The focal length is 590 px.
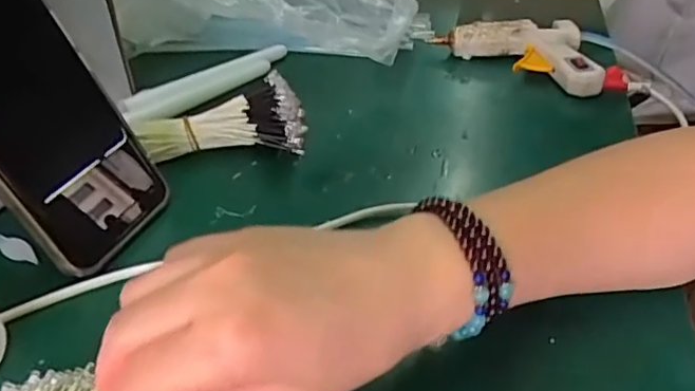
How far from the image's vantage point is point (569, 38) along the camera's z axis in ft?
1.65

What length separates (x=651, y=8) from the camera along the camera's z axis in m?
0.96

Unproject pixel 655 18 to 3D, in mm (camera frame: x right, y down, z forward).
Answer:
(552, -317, 979)

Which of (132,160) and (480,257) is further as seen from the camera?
(132,160)

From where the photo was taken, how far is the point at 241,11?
445mm

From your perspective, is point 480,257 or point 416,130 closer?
point 480,257

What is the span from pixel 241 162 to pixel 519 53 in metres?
0.27

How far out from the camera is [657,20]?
0.99 metres

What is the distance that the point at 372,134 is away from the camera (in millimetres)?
434

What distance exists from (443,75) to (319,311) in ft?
1.12

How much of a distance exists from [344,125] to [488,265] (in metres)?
0.23

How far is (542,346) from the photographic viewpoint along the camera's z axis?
278mm

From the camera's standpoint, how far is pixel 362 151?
0.42m

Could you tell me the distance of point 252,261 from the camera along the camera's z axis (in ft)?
0.67

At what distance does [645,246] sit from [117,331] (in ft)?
0.79

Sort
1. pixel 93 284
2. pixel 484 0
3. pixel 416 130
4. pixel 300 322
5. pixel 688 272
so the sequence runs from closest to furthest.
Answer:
pixel 300 322 < pixel 688 272 < pixel 93 284 < pixel 416 130 < pixel 484 0

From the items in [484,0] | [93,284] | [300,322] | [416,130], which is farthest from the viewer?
[484,0]

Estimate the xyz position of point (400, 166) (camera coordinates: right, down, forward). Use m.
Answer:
(0.038, -0.020, 0.401)

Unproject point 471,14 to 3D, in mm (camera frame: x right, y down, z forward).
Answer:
(156, -226, 708)

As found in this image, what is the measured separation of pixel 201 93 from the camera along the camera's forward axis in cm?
47.6

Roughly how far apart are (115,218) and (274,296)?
0.19 meters

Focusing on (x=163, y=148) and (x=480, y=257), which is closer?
(x=480, y=257)

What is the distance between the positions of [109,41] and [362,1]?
0.22 metres
